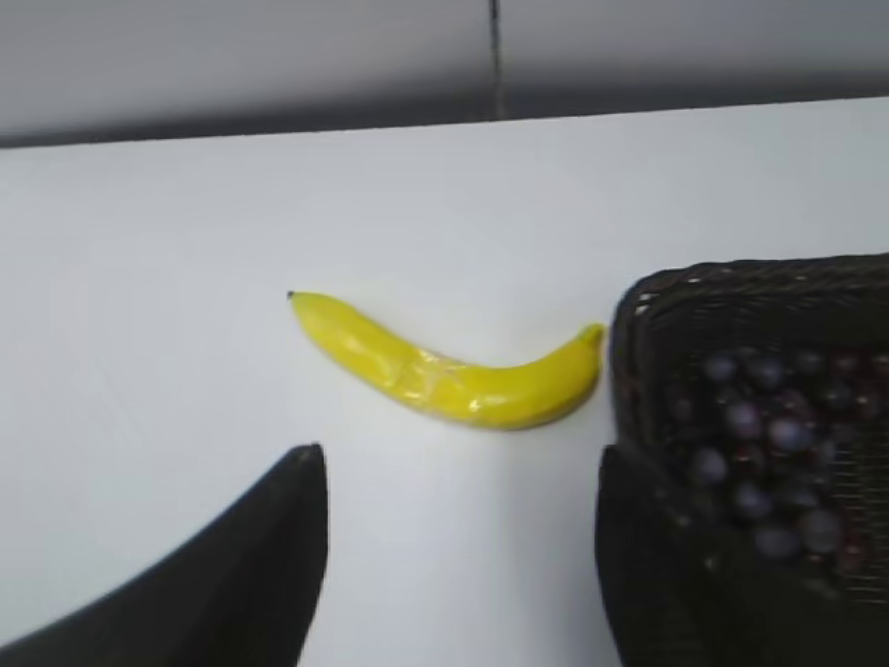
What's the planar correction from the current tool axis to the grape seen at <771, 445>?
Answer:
16.9 cm right; 12.2 cm down
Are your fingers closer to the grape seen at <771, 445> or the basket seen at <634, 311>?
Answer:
The basket
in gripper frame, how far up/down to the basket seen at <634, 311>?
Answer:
4.2 cm down
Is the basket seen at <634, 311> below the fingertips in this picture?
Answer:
No
